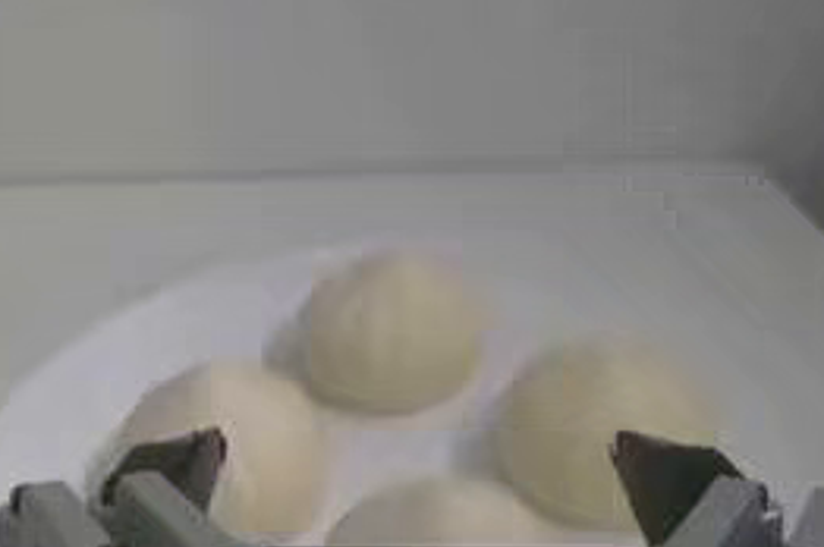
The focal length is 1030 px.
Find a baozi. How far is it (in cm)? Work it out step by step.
Location: (391, 325)
Edge pixels: (346, 265), (426, 408)
Span in the image = √((426 − 346)² + (408 − 265)²) = 164 px
Actual span ≈ 7.0 cm
Distance = focal length × actual span / span in the image = 1030 × 7.0 / 164 = 44.0 cm
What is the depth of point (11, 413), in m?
0.391
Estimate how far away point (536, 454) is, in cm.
37.1
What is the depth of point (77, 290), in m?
0.540
